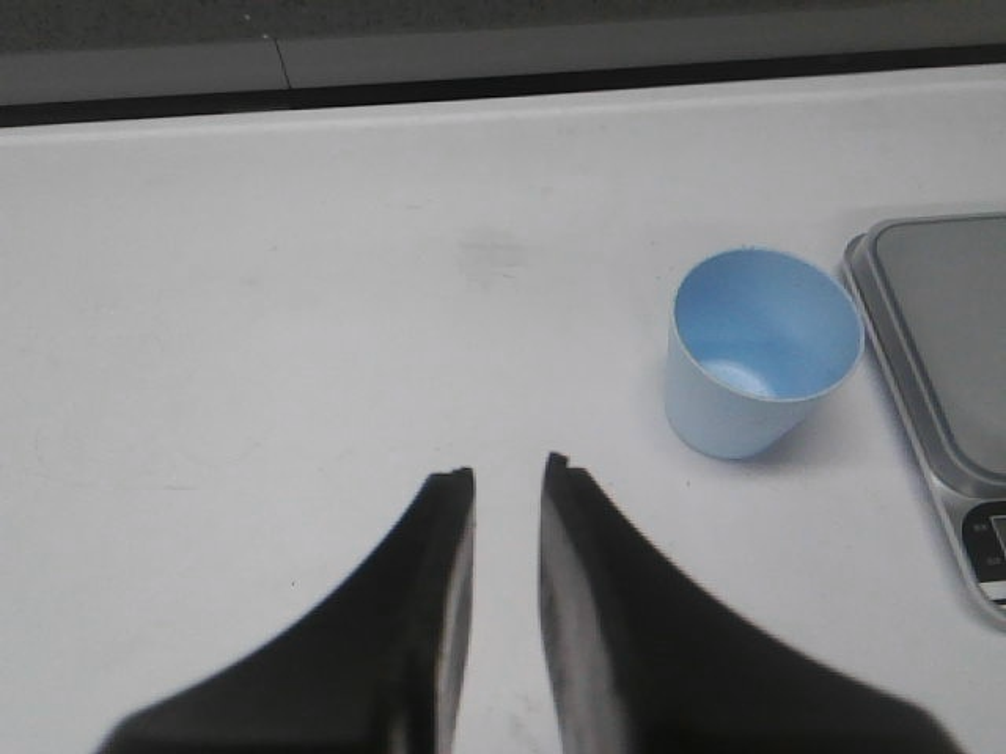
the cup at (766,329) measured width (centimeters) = 9.6
